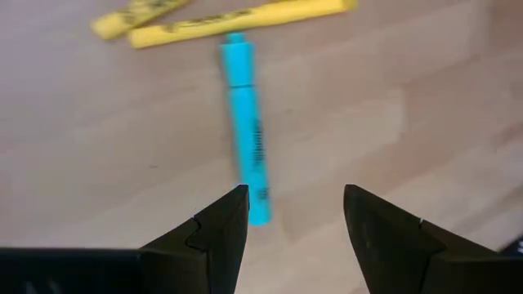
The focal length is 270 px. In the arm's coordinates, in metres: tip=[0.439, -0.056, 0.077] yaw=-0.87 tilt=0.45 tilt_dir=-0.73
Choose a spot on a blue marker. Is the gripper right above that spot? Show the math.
Blue marker: at (248, 126)
Where the gripper would land: (229, 149)
Error right in the image: about 0.008 m
Error up in the image: about 0.017 m
Image right, in the arm's axes = (cos(yaw), sin(yaw)) = (cos(-0.87), sin(-0.87)) = (0.645, -0.764)
Image up, in the arm's axes = (-sin(yaw), cos(yaw)) = (0.764, 0.645)
Move = error right * image right + error up * image up = 0.008 * (0.645, -0.764) + 0.017 * (0.764, 0.645) = (0.018, 0.005) m
Target = tip + move = (0.439, -0.056) + (0.018, 0.005) = (0.457, -0.051) m
Distance to move = sqrt(0.018^2 + 0.005^2) = 0.019 m
Lined up (within 0.02 m)? 0.019 < 0.02, so yes
